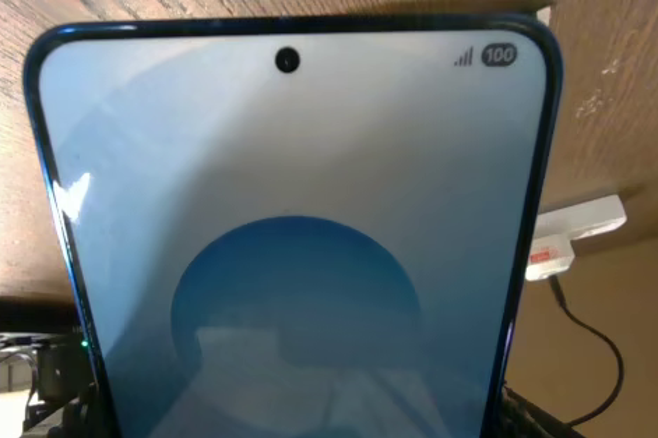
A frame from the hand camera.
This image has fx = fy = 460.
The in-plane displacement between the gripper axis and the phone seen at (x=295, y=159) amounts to zero centimetres to the left and five centimetres up.
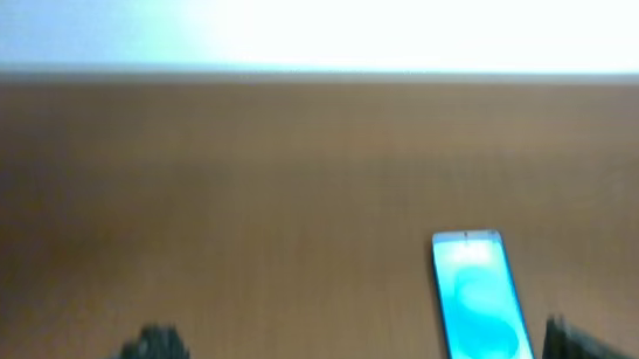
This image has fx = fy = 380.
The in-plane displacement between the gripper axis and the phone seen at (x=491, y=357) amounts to eleven centimetres to the right and nineteen centimetres down.
